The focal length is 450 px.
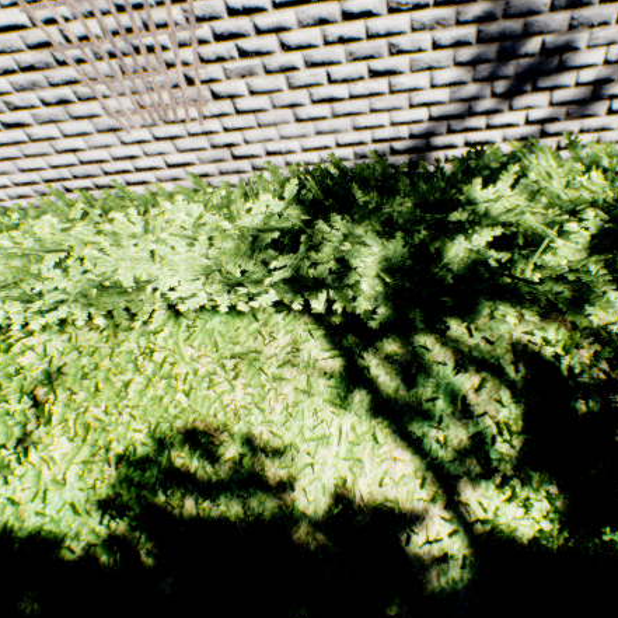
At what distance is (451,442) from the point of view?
284cm

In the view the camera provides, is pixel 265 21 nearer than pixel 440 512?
Yes

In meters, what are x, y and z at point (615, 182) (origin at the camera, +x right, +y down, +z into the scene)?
(1.90, -0.78, 2.73)

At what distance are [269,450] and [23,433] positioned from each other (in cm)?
186

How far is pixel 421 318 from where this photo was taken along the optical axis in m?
3.05

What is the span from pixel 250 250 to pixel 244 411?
3.81 feet

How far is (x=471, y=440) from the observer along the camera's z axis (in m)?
2.84

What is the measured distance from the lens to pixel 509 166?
2.84 meters

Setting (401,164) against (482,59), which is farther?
(401,164)

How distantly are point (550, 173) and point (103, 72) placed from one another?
2.85 m

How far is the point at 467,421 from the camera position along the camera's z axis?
2.86 metres

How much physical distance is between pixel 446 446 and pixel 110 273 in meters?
2.55

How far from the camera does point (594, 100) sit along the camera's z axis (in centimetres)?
282

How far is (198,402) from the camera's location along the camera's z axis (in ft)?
11.0

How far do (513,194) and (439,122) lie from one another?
691mm

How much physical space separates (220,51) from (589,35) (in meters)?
2.17

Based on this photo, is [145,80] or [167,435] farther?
[167,435]

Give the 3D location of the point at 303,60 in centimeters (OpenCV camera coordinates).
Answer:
(-3, -152, 269)

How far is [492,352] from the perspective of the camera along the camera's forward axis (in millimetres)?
3025

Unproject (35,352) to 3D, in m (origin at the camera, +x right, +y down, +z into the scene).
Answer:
(-2.16, 0.34, 3.58)

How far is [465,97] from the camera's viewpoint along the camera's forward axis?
284cm
